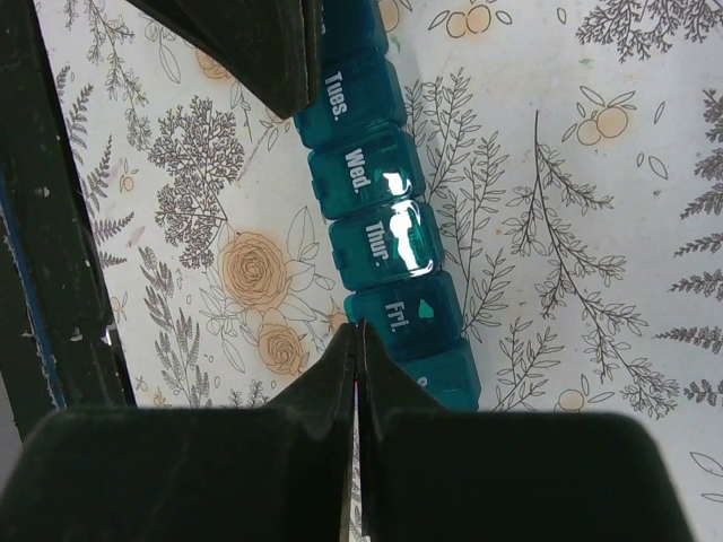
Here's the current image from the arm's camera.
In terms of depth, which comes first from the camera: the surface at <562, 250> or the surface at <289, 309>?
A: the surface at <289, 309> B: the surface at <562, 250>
B: the surface at <562, 250>
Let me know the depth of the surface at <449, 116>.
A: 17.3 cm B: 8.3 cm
A: 17.3 cm
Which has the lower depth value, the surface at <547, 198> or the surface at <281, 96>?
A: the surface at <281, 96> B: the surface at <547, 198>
A: the surface at <281, 96>
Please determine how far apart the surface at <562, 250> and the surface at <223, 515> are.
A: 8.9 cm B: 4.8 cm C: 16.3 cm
C: 16.3 cm
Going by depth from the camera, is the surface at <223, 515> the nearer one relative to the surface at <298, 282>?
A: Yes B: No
A: Yes
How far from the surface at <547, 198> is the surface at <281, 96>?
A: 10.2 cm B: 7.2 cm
A: 10.2 cm
